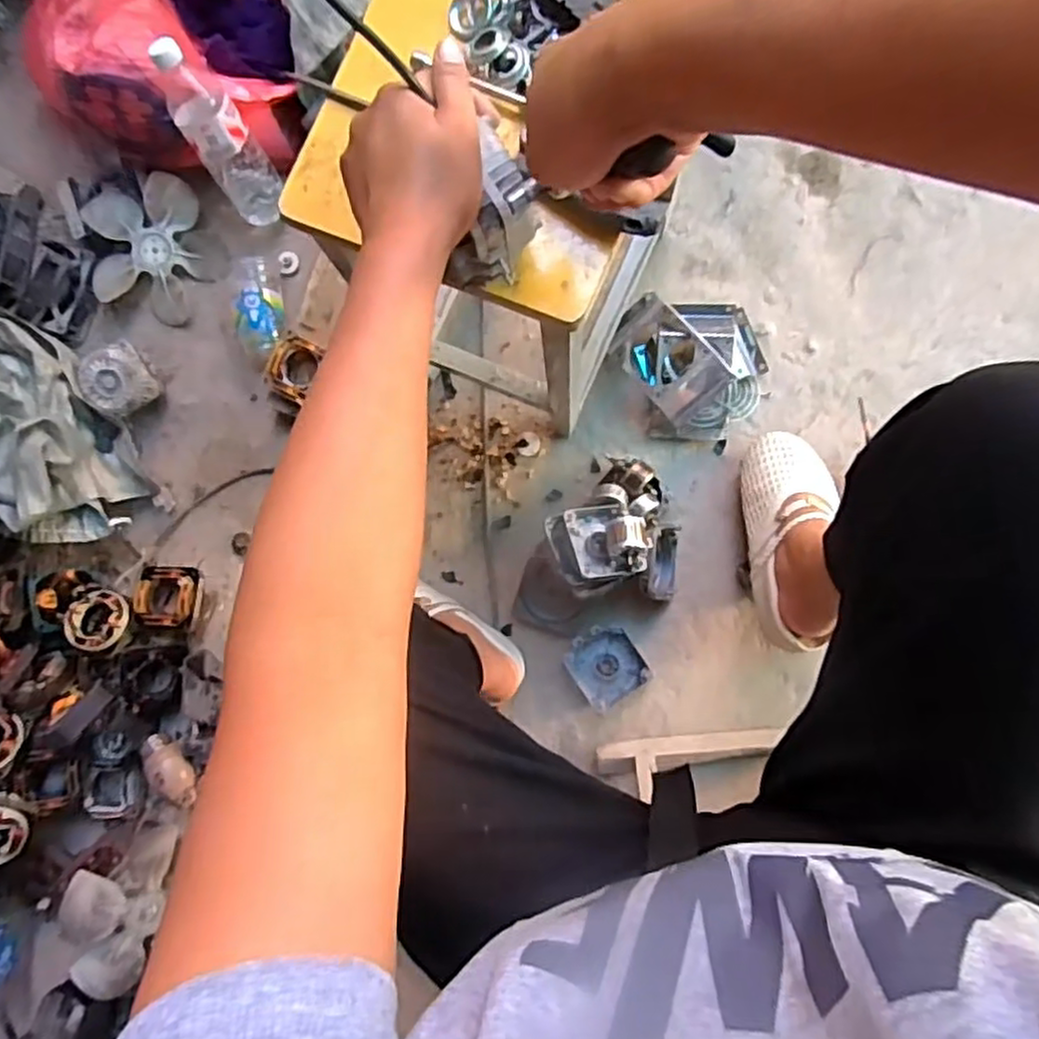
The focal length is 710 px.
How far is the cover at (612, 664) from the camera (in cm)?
87.9
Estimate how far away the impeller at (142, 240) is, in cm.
97.6
